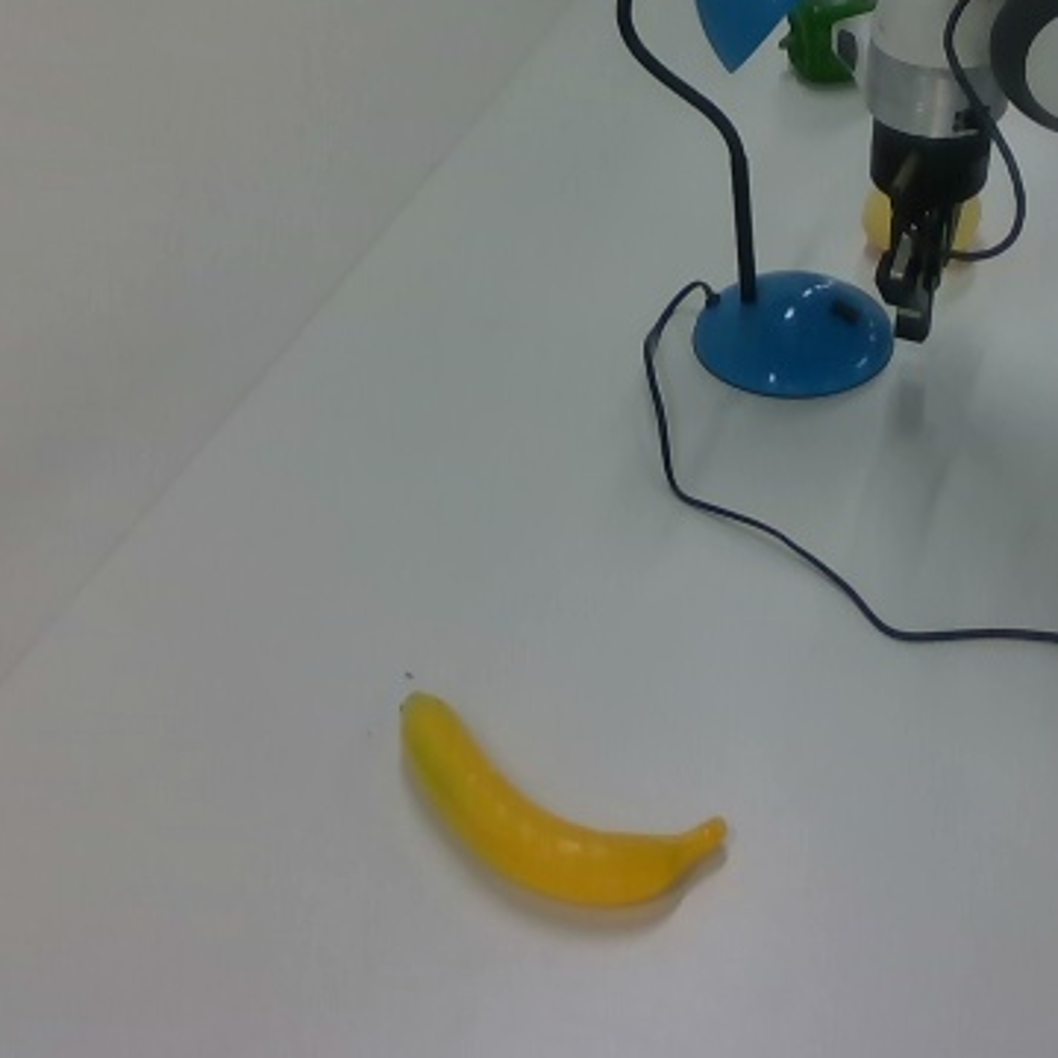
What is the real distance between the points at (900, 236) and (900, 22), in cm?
14.7
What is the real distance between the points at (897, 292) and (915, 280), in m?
0.026
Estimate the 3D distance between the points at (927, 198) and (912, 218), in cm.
1.8
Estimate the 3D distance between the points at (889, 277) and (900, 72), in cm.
13.6
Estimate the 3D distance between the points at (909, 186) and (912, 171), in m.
0.011
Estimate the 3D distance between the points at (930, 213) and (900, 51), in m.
0.119
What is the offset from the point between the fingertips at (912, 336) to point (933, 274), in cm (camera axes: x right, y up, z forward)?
0.5, 3.8, -5.8
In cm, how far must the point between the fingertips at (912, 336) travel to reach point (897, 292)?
8.5
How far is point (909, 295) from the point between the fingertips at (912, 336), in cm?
9.1
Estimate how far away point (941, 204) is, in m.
1.104
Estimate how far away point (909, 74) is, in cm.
104.6
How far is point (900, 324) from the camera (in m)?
1.197
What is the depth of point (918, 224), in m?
1.113
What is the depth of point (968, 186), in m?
1.102
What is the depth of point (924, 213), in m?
1.108
